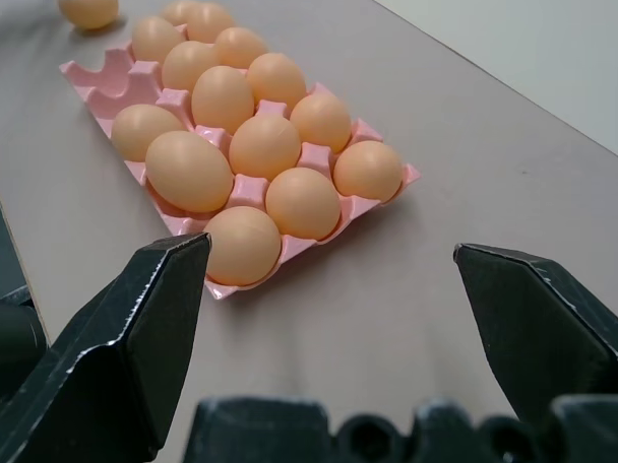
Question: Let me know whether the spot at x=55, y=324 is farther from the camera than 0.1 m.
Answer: yep

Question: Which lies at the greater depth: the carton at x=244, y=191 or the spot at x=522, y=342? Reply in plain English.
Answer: Comparing the carton at x=244, y=191 with the spot at x=522, y=342, the object at greater depth is the carton at x=244, y=191.

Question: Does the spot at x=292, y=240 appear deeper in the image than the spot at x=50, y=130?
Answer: nope

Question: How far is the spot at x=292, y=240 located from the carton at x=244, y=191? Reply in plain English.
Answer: The spot at x=292, y=240 and the carton at x=244, y=191 are 0.039 m apart.

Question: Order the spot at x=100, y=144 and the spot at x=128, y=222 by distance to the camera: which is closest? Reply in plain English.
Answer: Checking the spot at x=100, y=144 against the spot at x=128, y=222, the one with less depth is the spot at x=128, y=222.

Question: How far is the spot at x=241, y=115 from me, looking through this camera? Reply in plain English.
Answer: The spot at x=241, y=115 sits 0.250 m from the camera.

